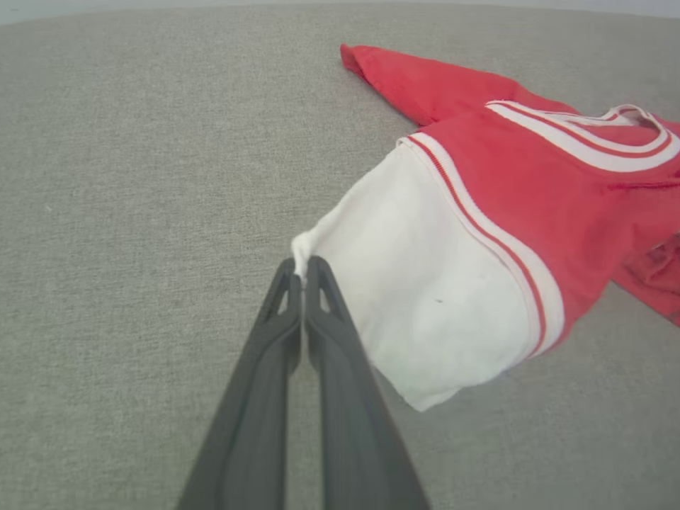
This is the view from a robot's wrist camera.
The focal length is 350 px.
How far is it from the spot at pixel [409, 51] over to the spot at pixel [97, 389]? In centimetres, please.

34.3

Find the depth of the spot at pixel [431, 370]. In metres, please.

0.149

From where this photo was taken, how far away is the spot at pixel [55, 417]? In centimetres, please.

15.6

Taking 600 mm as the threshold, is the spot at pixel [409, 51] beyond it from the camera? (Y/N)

N.

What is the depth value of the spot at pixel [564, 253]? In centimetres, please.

18.1

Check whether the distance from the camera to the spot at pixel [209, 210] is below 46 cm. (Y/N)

Y.

